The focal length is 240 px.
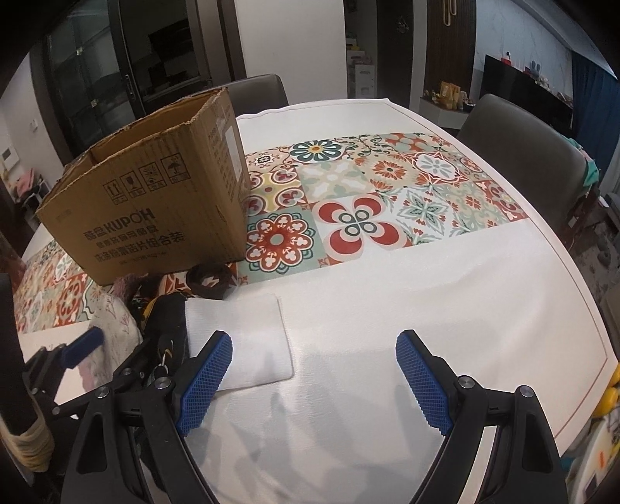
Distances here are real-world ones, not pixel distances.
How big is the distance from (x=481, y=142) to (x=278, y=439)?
0.686 metres

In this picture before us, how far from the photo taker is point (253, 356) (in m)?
0.182

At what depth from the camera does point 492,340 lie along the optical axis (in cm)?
16.8

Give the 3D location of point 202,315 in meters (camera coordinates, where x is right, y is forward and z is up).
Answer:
(-0.091, 0.178, -0.040)

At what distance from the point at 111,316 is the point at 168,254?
0.301 ft

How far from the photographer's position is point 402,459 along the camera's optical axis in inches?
4.85

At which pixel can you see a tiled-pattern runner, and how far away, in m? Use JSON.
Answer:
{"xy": [360, 228], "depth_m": 0.258}

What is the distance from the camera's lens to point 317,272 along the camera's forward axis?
0.747ft

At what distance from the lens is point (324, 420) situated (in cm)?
14.9

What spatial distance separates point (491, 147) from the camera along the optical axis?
40.0 cm

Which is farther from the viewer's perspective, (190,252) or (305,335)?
(190,252)

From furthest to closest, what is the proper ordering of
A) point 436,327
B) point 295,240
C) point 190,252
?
point 295,240 → point 190,252 → point 436,327

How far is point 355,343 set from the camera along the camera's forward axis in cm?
18.4

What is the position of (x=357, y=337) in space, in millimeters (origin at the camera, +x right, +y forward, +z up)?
(35, 187, -57)

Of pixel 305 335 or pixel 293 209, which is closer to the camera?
pixel 305 335

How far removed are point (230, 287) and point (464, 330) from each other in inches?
8.85

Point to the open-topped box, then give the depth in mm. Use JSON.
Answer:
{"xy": [155, 201], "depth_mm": 158}

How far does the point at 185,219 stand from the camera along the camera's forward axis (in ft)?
0.595

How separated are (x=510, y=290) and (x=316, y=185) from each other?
27.8 cm

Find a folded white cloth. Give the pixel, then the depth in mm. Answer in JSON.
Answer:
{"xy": [240, 337], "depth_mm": 193}
